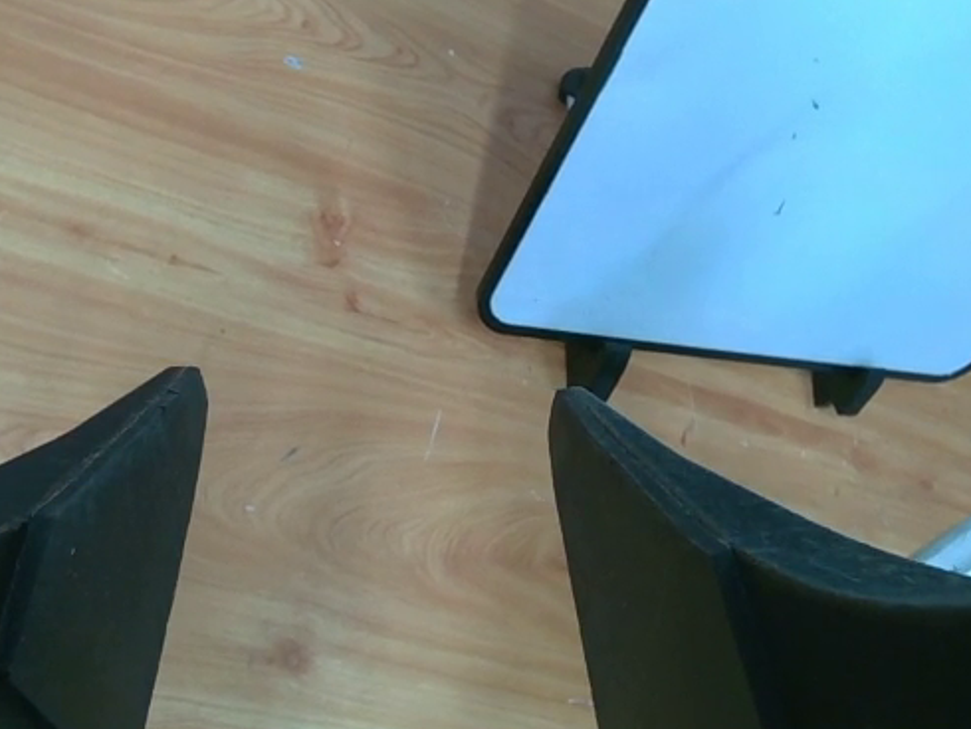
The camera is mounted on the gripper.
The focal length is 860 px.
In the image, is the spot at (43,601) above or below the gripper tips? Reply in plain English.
In the image, the spot at (43,601) is below the gripper tips.

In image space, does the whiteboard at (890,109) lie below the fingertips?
No.

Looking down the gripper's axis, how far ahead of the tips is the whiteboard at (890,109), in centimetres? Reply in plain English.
Something like 17.8 cm.

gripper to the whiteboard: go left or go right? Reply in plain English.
I'd say right.

